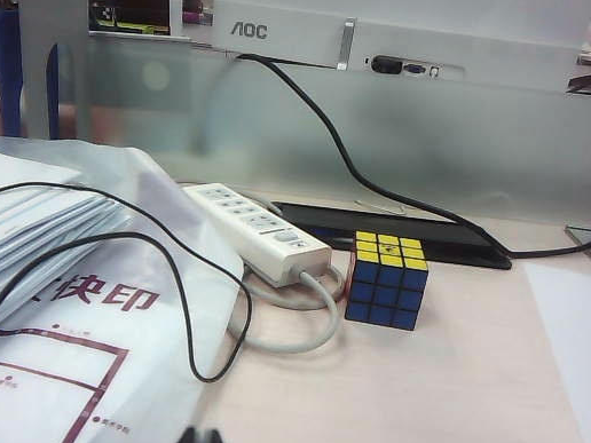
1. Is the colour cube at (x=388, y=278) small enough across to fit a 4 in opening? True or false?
true
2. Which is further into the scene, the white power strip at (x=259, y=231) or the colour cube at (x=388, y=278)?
the white power strip
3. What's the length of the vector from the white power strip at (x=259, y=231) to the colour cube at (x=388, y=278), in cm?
12.7 cm
